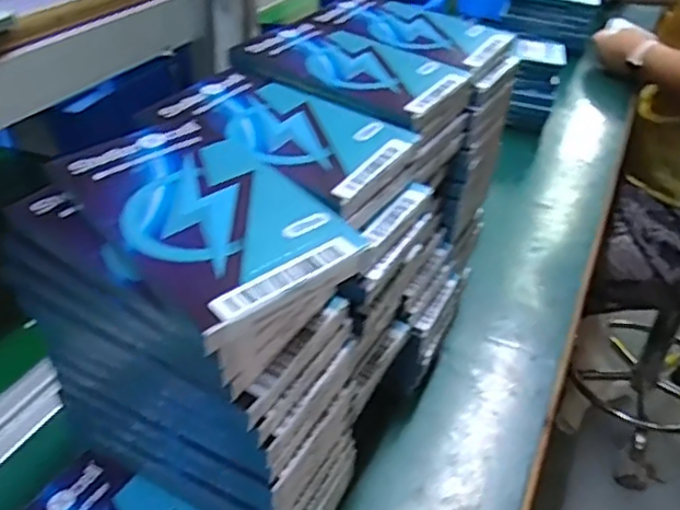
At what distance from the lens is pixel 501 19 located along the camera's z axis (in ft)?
3.687

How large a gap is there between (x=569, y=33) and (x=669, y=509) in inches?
36.00

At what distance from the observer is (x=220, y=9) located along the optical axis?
20.06 inches

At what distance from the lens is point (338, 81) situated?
400 millimetres

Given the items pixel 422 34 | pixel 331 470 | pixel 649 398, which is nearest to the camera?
pixel 331 470

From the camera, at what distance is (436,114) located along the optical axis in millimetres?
398

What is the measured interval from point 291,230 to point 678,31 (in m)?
1.014

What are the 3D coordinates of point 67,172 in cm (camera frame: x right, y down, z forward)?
(-12.0, -3.6, 30.2)

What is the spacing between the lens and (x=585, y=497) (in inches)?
52.38

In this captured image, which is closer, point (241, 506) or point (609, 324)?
point (241, 506)

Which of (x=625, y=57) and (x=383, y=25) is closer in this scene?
(x=383, y=25)

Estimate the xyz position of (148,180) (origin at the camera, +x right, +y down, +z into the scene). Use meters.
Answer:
(-0.083, -0.032, 0.295)

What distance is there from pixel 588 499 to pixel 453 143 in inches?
44.20

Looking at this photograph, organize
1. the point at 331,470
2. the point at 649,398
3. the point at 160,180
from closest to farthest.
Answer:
the point at 160,180 < the point at 331,470 < the point at 649,398

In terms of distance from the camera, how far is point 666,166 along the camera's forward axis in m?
1.025

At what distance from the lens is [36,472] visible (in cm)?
42.3

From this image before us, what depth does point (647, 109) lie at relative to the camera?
1096 millimetres

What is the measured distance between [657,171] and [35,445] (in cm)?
94.3

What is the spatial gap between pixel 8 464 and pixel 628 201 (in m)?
0.945

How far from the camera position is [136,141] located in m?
0.320

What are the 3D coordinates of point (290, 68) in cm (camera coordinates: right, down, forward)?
(-3.0, -11.2, 41.2)

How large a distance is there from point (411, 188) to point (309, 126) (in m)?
0.065

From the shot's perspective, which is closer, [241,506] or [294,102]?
[241,506]
